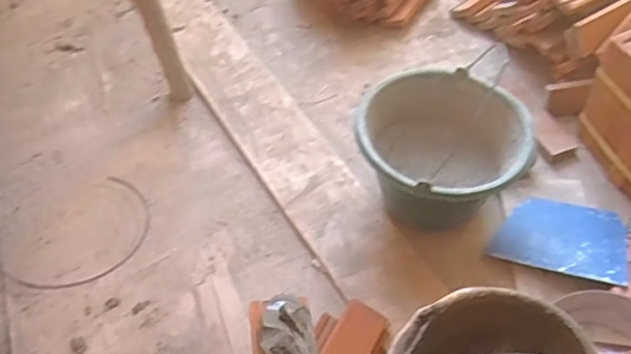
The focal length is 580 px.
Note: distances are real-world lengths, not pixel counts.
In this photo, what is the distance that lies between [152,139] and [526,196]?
701 mm

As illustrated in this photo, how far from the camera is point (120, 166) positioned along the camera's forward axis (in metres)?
1.11

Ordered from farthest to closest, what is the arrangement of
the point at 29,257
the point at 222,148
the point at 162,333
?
the point at 222,148, the point at 29,257, the point at 162,333

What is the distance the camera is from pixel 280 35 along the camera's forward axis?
4.381 ft

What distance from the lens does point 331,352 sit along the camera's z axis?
81.1cm

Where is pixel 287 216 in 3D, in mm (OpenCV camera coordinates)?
(-47, 70, 1011)

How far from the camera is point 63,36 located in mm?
1363

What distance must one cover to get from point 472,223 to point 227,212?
1.401 feet

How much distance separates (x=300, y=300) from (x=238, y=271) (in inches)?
14.42

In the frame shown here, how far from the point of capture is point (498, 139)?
0.96 m

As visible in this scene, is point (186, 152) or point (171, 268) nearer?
point (171, 268)

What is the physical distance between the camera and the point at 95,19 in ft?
4.60

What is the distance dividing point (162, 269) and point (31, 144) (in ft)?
1.31

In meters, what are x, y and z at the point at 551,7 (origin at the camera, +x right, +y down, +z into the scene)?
(0.462, -0.327, 1.151)

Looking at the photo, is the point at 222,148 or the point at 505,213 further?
the point at 222,148

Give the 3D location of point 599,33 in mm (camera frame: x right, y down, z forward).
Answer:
(520, -260, 1069)

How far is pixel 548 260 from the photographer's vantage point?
0.90 m

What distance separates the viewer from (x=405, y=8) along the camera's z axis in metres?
1.34

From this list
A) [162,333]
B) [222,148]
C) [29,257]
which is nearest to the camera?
[162,333]

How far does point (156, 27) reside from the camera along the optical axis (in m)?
1.11

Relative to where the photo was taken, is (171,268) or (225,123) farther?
(225,123)

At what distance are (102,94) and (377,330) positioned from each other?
756 mm

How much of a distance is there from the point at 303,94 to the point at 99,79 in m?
0.42
